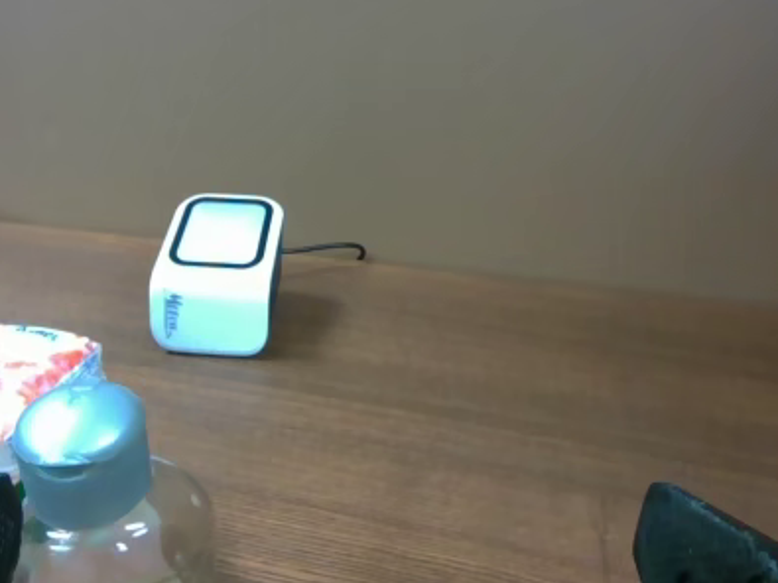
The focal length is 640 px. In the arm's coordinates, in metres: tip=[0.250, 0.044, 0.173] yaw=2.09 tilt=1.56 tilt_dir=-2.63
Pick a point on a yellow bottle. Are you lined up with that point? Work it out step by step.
Yellow bottle: pixel (113, 572)
Going straight down, the gripper lands: below the picture
Error right in the picture: about -0.053 m
Error up in the picture: about 0.044 m
Picture right, in the arm's axes = (cos(yaw), sin(yaw)) = (cos(2.09), sin(2.09)) = (-0.496, 0.868)
Picture up, in the arm's axes = (-sin(yaw), cos(yaw)) = (-0.868, -0.496)
Move = error right * picture right + error up * picture up = -0.053 * (-0.496, 0.868) + 0.044 * (-0.868, -0.496) = (-0.012, -0.068) m
New position = tip + move = (0.250, 0.044) + (-0.012, -0.068) = (0.238, -0.024) m
Length of the move = sqrt((-0.012)^2 + (-0.068)^2) = 0.069 m
Lined up (within 0.02 m)? 0.069 >= 0.02, so no
